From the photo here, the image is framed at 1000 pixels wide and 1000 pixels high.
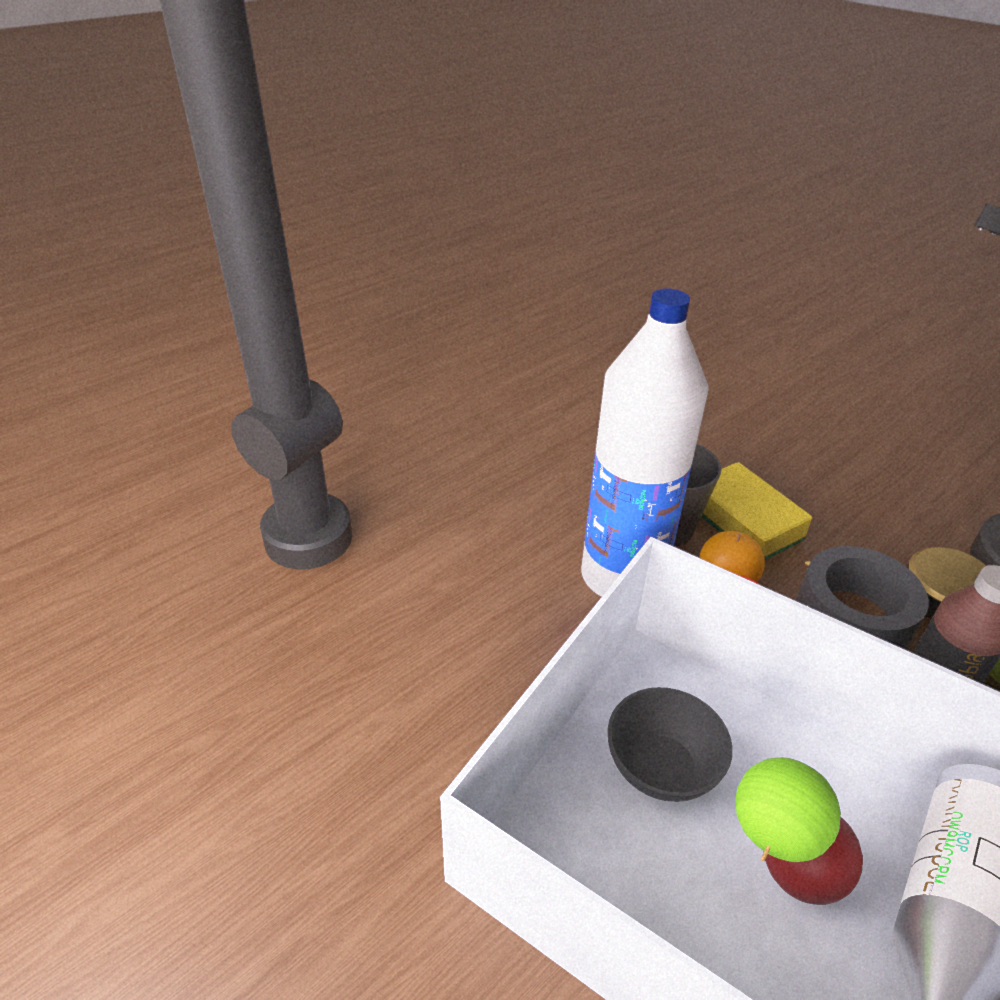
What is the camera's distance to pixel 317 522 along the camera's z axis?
81.6 centimetres

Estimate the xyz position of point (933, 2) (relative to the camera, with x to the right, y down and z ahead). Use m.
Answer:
(1.835, -2.106, 3.377)

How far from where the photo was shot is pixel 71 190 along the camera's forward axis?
163.2 cm

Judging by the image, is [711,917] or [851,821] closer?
[711,917]

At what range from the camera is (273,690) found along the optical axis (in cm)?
71.3

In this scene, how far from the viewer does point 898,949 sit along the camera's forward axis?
1.732 ft

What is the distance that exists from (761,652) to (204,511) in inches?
23.81

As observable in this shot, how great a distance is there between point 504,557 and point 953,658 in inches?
16.58

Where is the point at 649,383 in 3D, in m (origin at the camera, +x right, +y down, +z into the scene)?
(0.121, -0.095, 0.648)

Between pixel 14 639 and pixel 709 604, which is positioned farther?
pixel 14 639

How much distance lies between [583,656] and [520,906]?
0.194 meters

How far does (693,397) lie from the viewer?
25.83 inches

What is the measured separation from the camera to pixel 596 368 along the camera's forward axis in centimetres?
114.4

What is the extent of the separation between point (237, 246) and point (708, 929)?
61.5 cm

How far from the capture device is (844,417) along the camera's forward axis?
3.485 feet

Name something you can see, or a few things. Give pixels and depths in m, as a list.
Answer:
- bottle [644, 442]: 0.673 m
- bowl [669, 744]: 0.672 m

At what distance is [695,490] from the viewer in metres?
0.798

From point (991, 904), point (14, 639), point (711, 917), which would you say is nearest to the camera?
point (991, 904)
